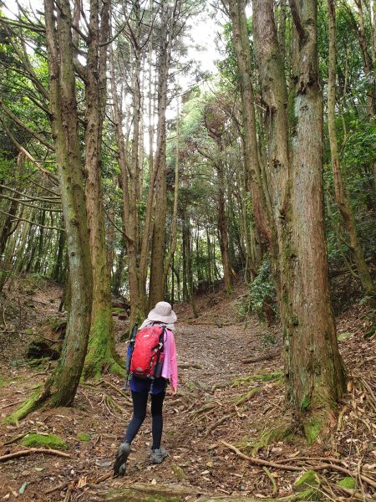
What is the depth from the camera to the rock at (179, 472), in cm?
335.9
